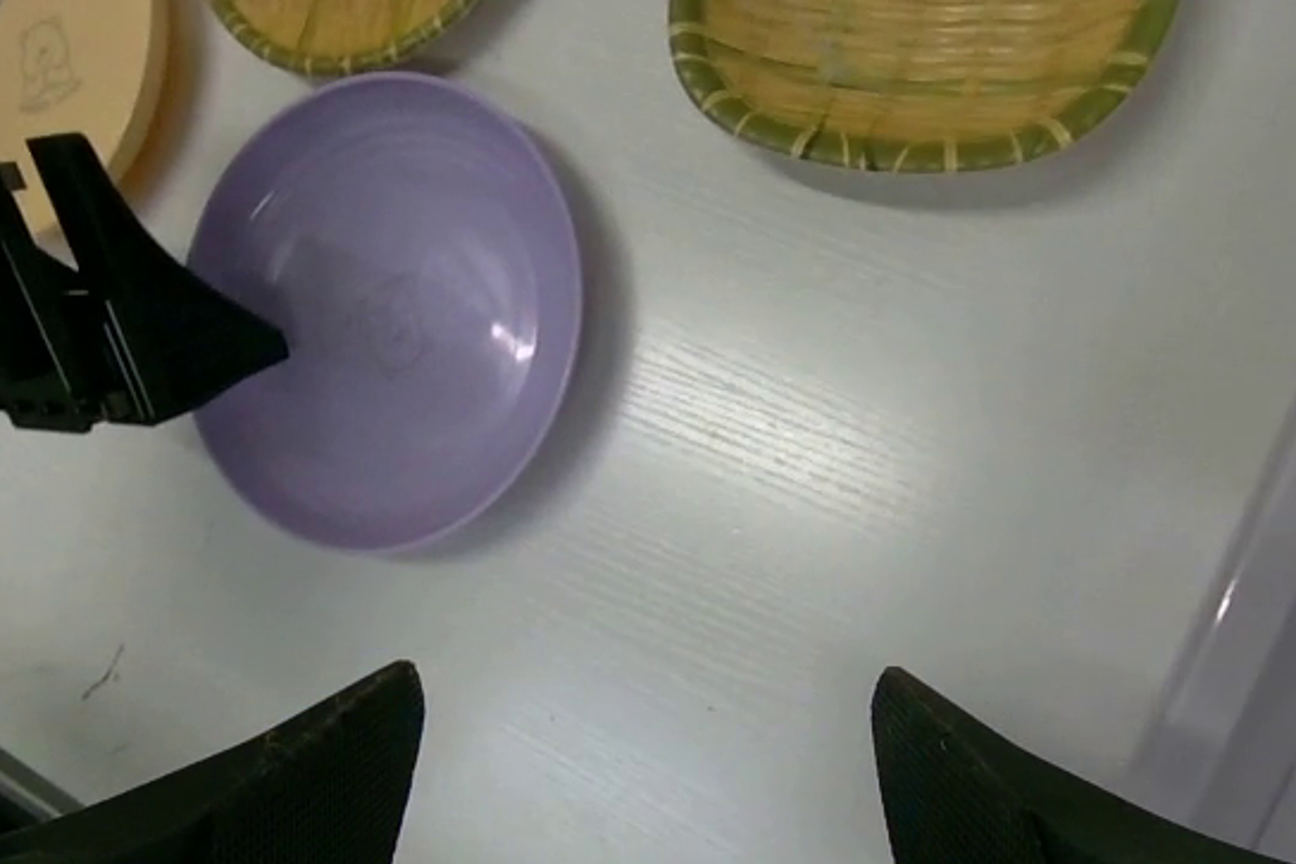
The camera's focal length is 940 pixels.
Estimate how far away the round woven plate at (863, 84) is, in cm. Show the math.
Real size ≈ 14.6 cm
Edges: (684, 86), (1135, 86)
Apparent size = 1135 - 684 = 451 px
Distance from the camera = focal length * real size / apparent size = 940 * 14.6 / 451 = 30.4 cm
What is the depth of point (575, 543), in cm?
38.6
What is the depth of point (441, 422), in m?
0.400
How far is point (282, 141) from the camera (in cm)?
40.4
